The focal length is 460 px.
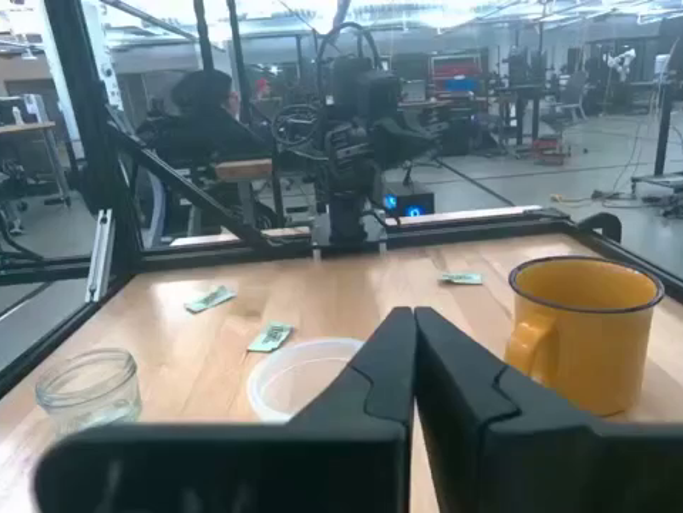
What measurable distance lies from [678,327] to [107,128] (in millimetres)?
773

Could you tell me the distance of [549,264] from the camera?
1.293ft

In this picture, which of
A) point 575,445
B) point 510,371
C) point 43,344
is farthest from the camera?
point 43,344

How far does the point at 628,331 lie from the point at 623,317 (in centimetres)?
1.5

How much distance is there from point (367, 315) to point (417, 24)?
439.9 centimetres

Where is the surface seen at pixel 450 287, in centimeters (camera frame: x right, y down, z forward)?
(14.2, 4.0, 58.9)

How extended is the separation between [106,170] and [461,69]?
430.9 cm

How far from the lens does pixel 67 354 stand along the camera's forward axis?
0.530 m

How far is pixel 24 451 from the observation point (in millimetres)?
380

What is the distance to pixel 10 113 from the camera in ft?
13.655

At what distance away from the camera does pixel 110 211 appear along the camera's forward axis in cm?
72.9

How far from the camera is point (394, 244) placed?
75.8 cm

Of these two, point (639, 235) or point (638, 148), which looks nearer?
point (639, 235)

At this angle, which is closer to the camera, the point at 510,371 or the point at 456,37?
the point at 510,371

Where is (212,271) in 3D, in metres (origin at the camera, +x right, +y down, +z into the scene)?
(-0.201, 0.024, 0.743)

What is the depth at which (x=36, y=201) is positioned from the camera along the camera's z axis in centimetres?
472.5

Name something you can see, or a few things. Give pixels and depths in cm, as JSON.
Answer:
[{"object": "handle", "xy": [527, 344], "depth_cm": 31.3}]

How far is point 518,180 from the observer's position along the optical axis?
4.436m
